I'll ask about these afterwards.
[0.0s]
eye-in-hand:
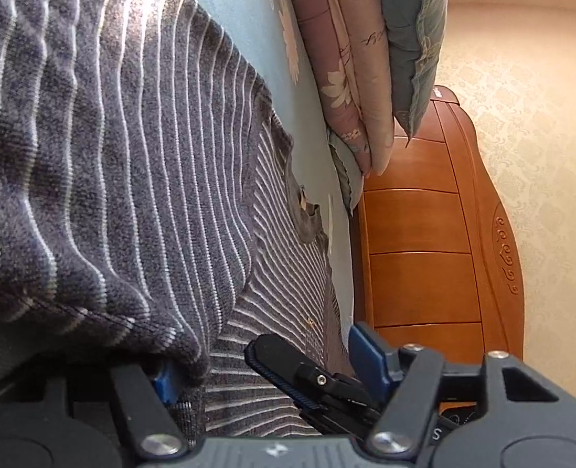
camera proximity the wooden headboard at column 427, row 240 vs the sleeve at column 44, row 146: The sleeve.
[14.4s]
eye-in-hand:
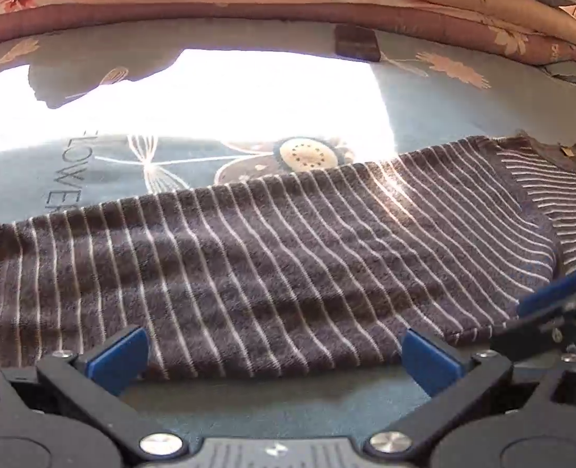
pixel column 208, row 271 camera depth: 0.234 m.
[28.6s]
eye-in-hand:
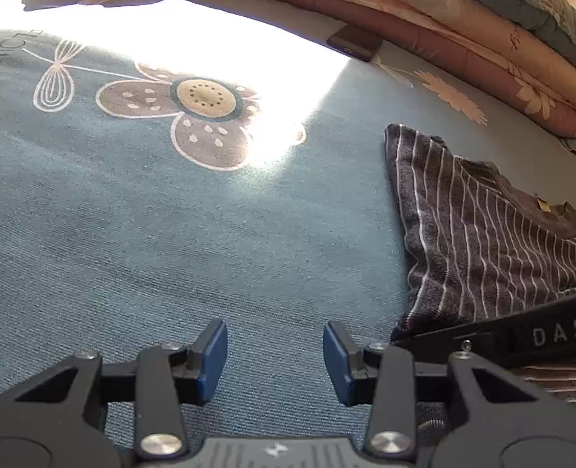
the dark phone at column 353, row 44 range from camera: 0.589 m.
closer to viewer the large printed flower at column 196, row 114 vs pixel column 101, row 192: Pixel column 101, row 192.
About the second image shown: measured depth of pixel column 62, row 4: 0.542 m.
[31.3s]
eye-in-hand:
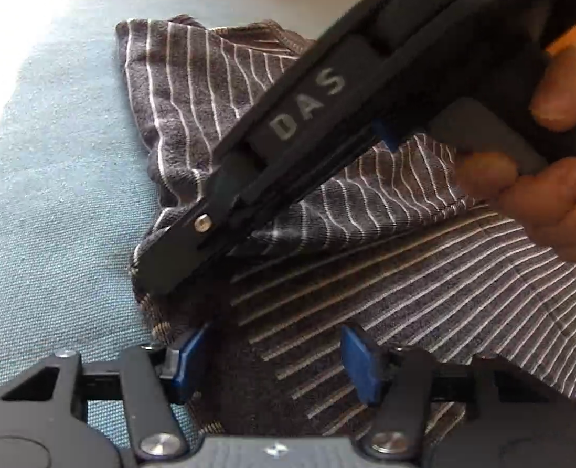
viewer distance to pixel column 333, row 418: 0.157 m.
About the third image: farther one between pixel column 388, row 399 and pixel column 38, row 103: Pixel column 38, row 103.
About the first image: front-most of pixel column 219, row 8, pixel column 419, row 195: Pixel column 219, row 8.
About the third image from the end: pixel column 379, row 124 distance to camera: 0.419 m.
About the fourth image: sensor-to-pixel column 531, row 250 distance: 0.323 m.
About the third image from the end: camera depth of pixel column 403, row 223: 0.304 m.
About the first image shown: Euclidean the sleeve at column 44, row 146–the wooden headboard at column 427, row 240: 1.382 m.
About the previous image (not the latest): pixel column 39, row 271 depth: 0.165 m.
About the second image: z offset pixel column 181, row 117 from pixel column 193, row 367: 0.180 m.
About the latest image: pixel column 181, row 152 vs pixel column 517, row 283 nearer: Pixel column 181, row 152.
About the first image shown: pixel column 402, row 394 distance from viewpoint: 0.078 m.
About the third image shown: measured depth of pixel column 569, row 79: 0.743 m.
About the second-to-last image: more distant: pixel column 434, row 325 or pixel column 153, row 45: Pixel column 153, row 45.
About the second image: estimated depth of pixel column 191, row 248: 0.239 m.
